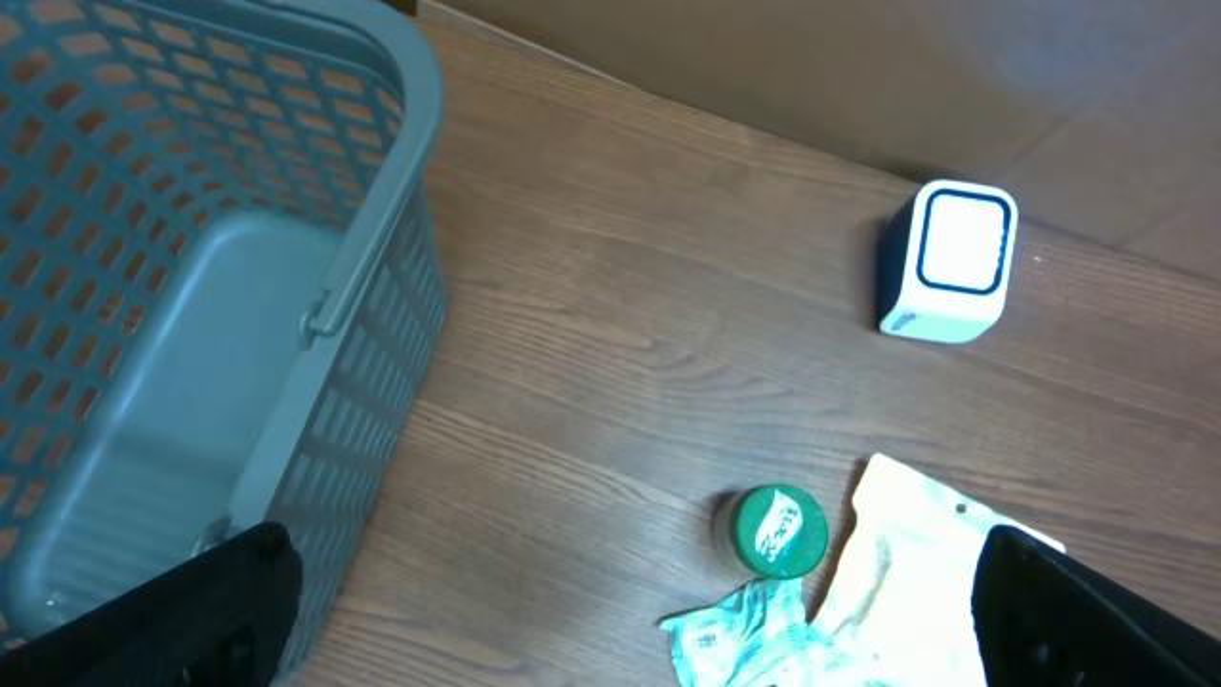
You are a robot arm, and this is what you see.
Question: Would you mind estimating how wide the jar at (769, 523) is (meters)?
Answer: 0.062 meters

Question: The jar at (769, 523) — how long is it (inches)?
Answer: 3.4 inches

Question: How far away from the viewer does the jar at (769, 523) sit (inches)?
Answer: 17.1 inches

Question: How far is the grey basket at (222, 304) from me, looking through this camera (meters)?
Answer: 0.530 meters

